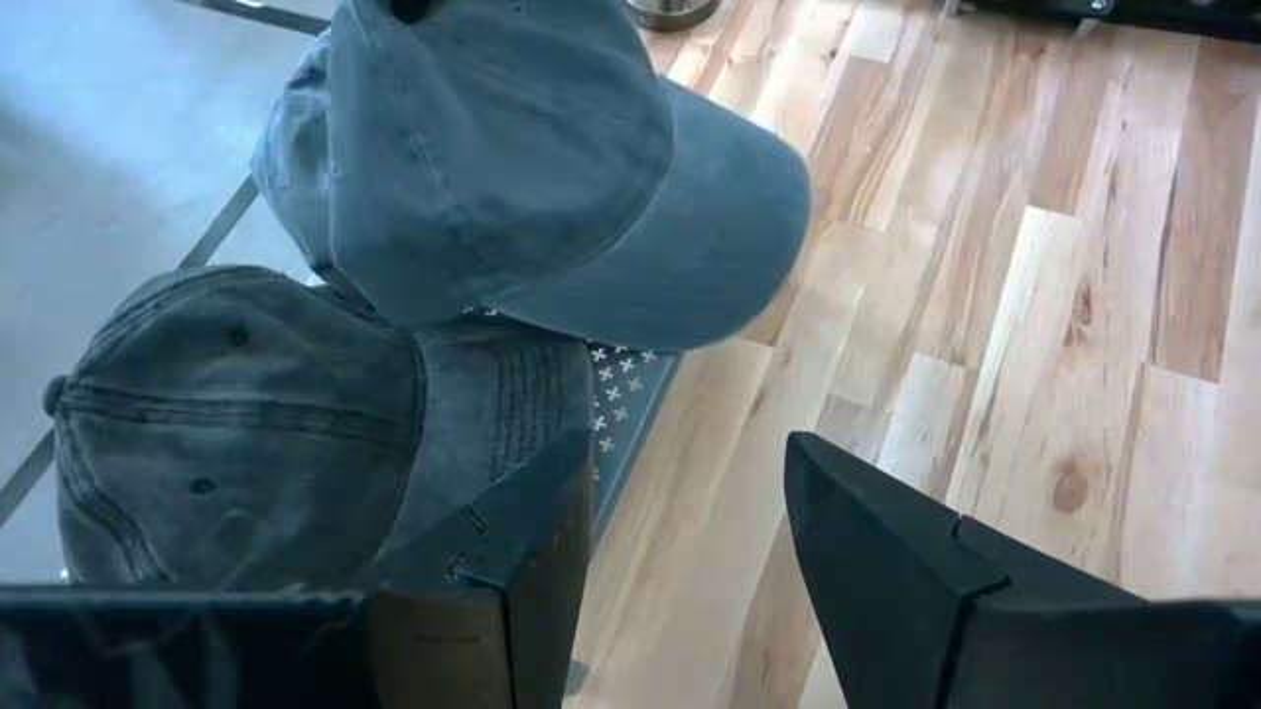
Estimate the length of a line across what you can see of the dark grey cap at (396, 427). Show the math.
Actual size ~ 20.2 cm
Endpoints: (56, 427), (588, 427)
Apparent size = 588 - 56 = 532 px
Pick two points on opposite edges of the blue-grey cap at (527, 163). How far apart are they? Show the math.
Actual size ~ 27.1 cm
Endpoints: (263, 137), (808, 192)
Apparent size = sqrt((808 - 263)**2 + (192 - 137)**2) = 548 px
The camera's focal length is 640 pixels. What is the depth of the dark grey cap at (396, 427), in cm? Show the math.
Distance = focal length * actual size / apparent size = 640 * 20.2 / 532 = 24.3 cm
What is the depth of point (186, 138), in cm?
194.4
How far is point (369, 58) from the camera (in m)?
0.273
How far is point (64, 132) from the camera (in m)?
2.047
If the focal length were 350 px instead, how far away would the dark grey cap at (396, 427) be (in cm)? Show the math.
Distance = focal length * actual size / apparent size = 350 * 20.2 / 532 = 13.3 cm
